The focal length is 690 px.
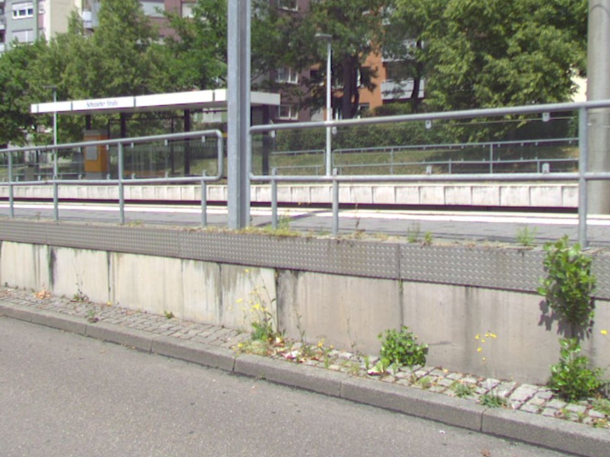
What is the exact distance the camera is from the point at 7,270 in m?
8.60

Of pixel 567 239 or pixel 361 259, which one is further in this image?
pixel 361 259

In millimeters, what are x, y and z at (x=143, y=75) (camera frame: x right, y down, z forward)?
(-9330, -8625, 39084)

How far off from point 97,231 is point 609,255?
5080mm

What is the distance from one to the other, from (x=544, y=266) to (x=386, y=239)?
1162mm

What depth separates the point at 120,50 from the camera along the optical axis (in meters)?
35.2

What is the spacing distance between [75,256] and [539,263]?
514 cm

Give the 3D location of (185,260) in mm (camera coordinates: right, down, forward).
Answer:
(-1115, 286, 6466)

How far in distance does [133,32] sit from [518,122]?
2259 centimetres

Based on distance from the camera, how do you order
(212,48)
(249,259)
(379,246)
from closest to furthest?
1. (379,246)
2. (249,259)
3. (212,48)

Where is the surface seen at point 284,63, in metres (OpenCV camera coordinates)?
(-1.29, -10.02, 42.39)

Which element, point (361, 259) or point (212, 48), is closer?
point (361, 259)

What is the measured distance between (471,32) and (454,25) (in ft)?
6.32

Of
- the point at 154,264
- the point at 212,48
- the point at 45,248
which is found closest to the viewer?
the point at 154,264

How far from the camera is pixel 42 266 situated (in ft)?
26.5

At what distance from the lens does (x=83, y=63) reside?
40.1 meters

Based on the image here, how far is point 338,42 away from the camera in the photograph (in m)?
35.7

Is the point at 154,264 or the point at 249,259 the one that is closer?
the point at 249,259

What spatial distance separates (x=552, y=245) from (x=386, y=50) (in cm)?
3289

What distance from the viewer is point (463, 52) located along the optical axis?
22.7 metres

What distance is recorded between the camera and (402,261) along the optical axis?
195 inches

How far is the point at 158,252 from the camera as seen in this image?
662 centimetres

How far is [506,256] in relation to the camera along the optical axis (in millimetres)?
4458
